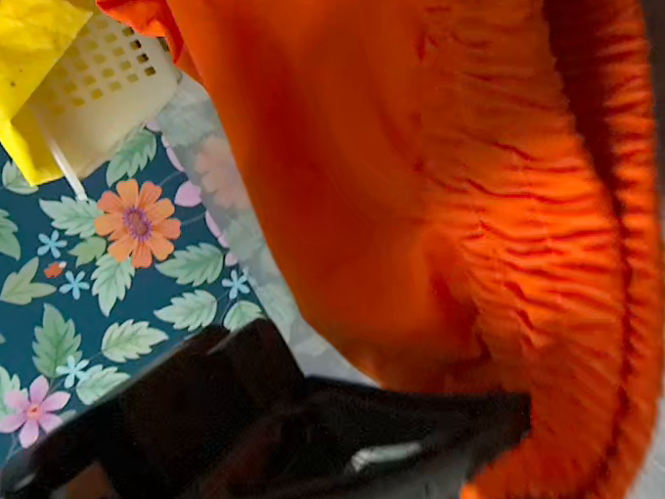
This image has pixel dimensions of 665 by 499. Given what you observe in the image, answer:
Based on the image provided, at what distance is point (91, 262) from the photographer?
2.913ft

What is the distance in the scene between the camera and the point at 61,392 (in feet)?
2.858

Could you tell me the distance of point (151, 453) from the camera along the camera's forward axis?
0.565 ft

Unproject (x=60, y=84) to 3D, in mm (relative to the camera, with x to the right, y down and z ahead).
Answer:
(-186, -113, 503)

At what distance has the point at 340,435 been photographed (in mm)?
179

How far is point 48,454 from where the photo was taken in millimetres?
168

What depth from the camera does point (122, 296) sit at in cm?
89.2

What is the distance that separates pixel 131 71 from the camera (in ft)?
1.742

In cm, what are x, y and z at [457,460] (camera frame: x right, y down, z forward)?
(2.6, 3.9, 13.4)

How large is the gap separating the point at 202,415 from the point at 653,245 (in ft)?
0.415

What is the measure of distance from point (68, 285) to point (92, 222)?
0.074m

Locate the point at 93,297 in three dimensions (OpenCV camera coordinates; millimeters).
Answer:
(-277, 49, 886)

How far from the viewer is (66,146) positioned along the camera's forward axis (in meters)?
0.506

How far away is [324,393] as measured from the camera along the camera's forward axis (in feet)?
0.604
